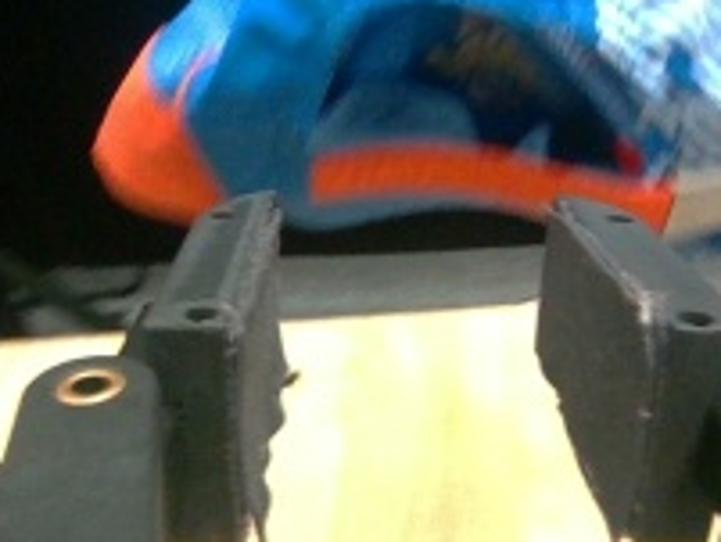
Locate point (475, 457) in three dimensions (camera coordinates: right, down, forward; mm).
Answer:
(69, 113, 482)

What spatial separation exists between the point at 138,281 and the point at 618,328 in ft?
6.104

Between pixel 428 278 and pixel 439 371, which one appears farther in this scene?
pixel 428 278

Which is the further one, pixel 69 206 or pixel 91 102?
pixel 69 206

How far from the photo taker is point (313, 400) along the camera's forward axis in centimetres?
55.0

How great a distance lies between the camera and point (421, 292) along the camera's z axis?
5.237ft

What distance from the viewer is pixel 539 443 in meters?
0.482

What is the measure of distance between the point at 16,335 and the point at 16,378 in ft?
3.757

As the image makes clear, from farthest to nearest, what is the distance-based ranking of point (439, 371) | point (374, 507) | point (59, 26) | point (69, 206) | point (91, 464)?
point (69, 206)
point (59, 26)
point (439, 371)
point (374, 507)
point (91, 464)

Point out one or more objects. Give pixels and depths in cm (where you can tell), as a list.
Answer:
- bench [425,489]: 46.8 cm
- cap [514,37]

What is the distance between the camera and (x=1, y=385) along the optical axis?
62.9 centimetres

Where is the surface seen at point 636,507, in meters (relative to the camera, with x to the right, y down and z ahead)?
(0.029, 0.025, 0.085)

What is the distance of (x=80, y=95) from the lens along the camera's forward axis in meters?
1.585

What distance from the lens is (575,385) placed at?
9.9 centimetres

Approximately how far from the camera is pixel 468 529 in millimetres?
440

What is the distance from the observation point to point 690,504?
0.084 m

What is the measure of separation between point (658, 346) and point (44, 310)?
192.1 cm

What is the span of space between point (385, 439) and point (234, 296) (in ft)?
1.437
